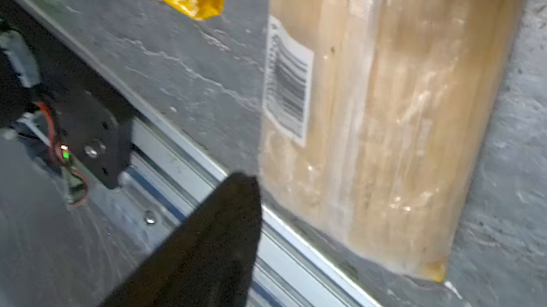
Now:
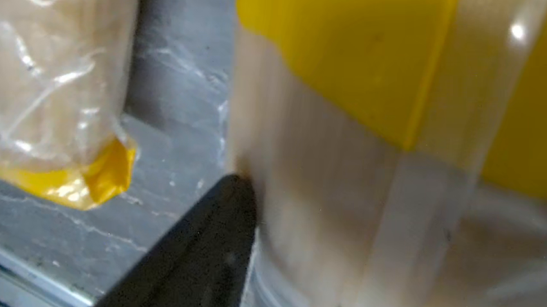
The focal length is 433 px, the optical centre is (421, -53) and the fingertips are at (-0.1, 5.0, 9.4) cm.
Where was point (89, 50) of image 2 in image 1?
out of view
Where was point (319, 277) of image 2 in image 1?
[318, 28]
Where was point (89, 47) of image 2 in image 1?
out of view
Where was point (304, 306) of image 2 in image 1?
[310, 57]
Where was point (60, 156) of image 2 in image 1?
out of view
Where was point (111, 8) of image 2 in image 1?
out of view
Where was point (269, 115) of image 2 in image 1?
out of view
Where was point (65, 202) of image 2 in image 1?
[184, 10]
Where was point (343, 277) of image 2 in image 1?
[333, 23]
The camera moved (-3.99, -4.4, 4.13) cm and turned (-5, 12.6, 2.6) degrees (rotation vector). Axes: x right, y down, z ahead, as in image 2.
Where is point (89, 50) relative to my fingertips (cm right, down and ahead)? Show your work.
Match in image 1: out of view, so can't triangulate
Depth by eye ~ 9.1 cm
Right of the camera ~ -6.9 cm
Down from the camera ~ 2.0 cm
From the fingertips = (right, down, depth) - fingertips = (-6.9, 2.0, 9.1) - (-0.1, 5.0, 9.4) = (-6.8, -3.0, -0.3) cm
Between the fingers? no
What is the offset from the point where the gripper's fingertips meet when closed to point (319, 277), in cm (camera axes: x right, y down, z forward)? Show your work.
Match in image 1: (318, 28)
Lens distortion: small
With the camera's turn undone = (318, 28) rotated by (5, -12.6, -2.6) degrees = (216, 1)
Disparity in y = 1 - 277 = -276 px
Pixels from centre = 1 - (-53) = 54 px
Depth = (focal length * move down - pixels from centre * move ahead) / disparity = (433 * (-4.4) - 54 * 4.13) / (-276) = (-1905.2 - 223.02) / (-276) = -2128.22 / (-276) = 7.7 cm
Right of the camera ~ -1.8 cm
Down from the camera ~ 5.5 cm
From the fingertips = (right, down, depth) - fingertips = (-1.8, 5.5, 7.7) - (-0.1, 5.0, 9.4) = (-1.7, 0.5, -1.7) cm
Between the fingers? yes
